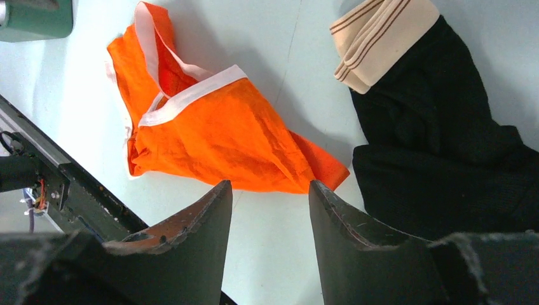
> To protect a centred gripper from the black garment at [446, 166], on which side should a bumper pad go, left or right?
right
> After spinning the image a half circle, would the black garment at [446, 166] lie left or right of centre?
left
